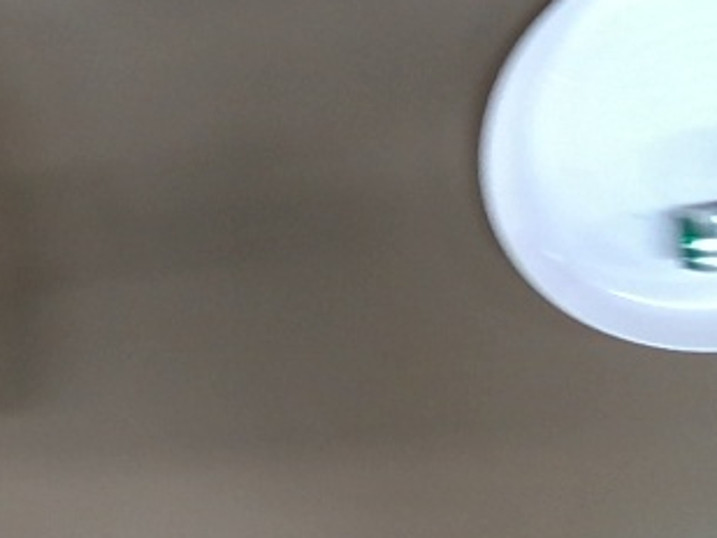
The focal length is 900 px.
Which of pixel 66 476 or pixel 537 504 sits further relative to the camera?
pixel 66 476

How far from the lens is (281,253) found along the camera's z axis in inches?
18.05

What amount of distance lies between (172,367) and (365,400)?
0.109 m

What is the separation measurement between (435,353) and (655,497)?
0.136m

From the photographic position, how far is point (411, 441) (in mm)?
498

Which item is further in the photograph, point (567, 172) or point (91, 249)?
point (91, 249)

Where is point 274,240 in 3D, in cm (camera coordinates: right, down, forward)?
(-4.3, -1.5, 45.6)

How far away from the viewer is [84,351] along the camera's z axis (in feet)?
1.657

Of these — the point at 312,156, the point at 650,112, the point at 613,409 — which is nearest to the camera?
the point at 650,112

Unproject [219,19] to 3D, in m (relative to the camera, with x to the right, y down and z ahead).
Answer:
(-0.065, -0.116, 0.410)

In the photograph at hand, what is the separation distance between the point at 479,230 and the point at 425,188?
0.106 ft

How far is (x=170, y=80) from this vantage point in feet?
1.397

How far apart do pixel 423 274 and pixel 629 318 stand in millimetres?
95

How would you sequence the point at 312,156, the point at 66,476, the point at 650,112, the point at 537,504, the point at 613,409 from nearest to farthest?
the point at 650,112, the point at 312,156, the point at 613,409, the point at 537,504, the point at 66,476

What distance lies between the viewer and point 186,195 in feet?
1.483

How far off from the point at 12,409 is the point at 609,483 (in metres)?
0.344

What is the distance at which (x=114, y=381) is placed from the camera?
51.1 centimetres

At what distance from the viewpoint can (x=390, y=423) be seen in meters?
0.495

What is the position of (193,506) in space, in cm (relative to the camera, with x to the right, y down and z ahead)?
(-10.1, 14.6, 54.4)

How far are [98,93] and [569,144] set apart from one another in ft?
0.734

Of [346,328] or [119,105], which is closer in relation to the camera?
[119,105]

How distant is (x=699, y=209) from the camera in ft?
1.349

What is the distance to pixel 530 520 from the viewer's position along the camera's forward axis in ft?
1.672
